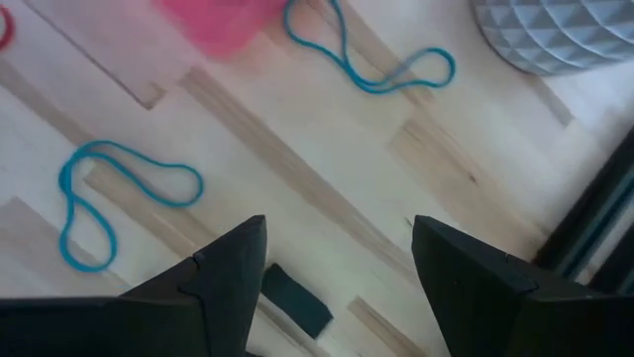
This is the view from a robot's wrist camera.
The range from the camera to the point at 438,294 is 0.089 meters.
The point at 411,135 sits 0.234 meters from the camera.
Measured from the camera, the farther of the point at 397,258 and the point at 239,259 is the point at 397,258.
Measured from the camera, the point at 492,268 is 0.068 meters away.
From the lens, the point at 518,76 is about 0.249 meters away.
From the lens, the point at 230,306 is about 0.072 meters away.
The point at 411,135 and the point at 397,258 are 0.090 meters apart.
